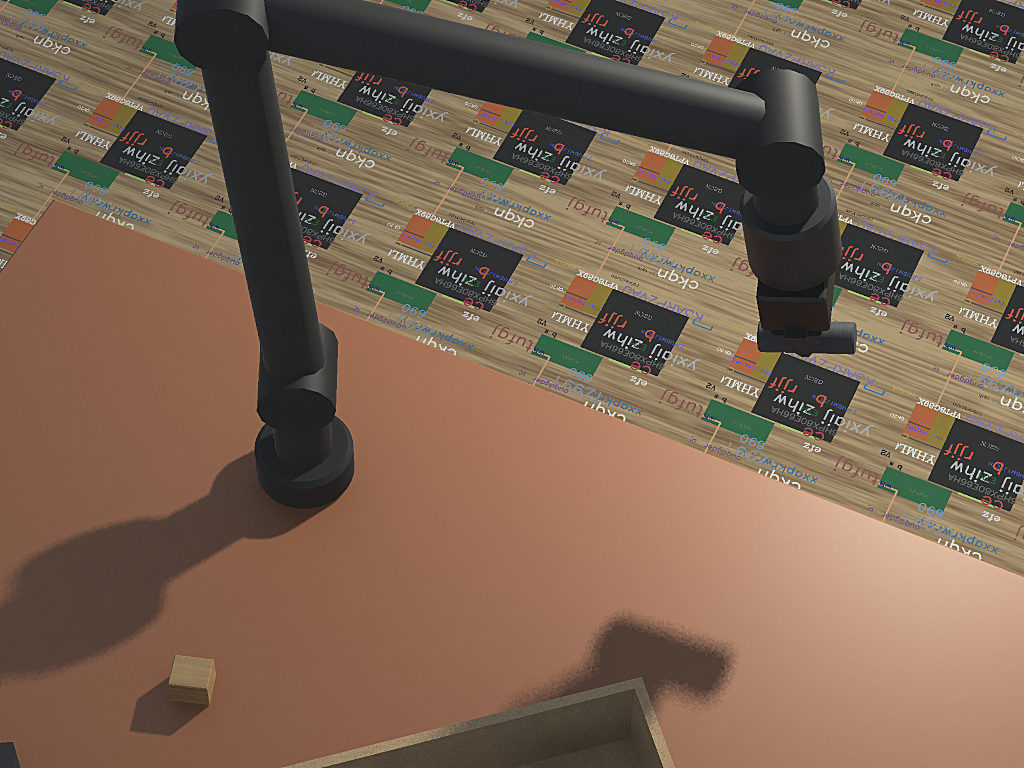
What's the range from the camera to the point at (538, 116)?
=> 3.24 m
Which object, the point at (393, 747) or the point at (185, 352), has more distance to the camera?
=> The point at (185, 352)
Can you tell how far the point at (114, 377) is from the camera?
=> 2.11 m
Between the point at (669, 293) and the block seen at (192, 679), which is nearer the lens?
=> The block seen at (192, 679)
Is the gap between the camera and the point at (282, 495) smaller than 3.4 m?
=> Yes
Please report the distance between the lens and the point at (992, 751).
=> 1.93 m
